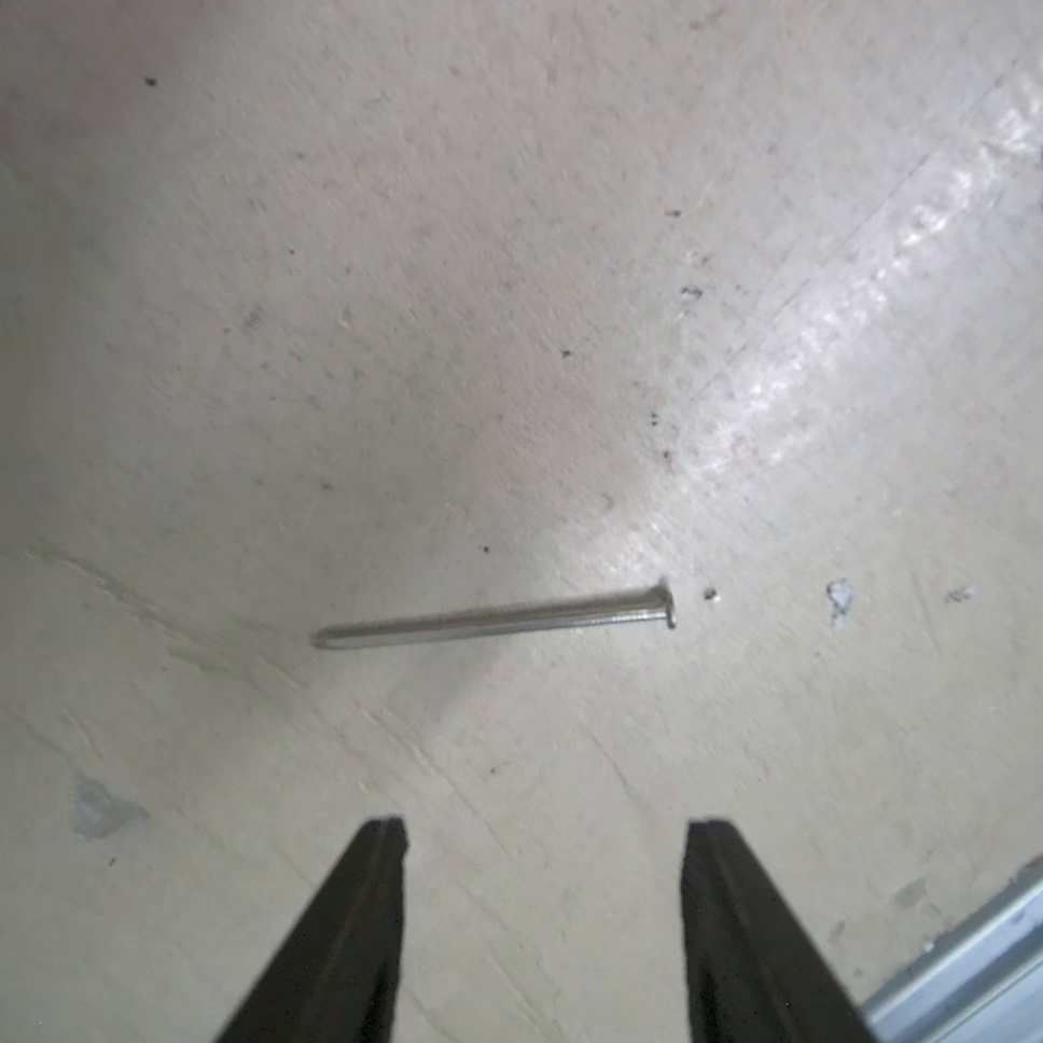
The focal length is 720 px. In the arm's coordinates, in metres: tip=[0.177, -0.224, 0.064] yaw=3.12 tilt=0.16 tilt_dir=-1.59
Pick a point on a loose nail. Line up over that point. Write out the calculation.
Loose nail: at (492, 620)
Where the gripper would land: (559, 631)
Error right in the image ≈ -0.013 m
Error up in the image ≈ 0.002 m
Image right, in the arm's axes = (cos(yaw), sin(yaw)) = (cos(3.12), sin(3.12)) = (-1.000, 0.022)
Image up, in the arm's axes = (-sin(yaw), cos(yaw)) = (-0.022, -1.000)
Move = error right × image right + error up × image up = -0.013 × (-1.000, 0.022) + 0.002 × (-0.022, -1.000) = (0.013, -0.002) m
New position = tip + move = (0.177, -0.224) + (0.013, -0.002) = (0.190, -0.226) m
Length of the move = √(0.013² + (-0.002)²) = 0.013 m
Lined up to begin with (within 0.02 m)? 0.013 < 0.02, so yes
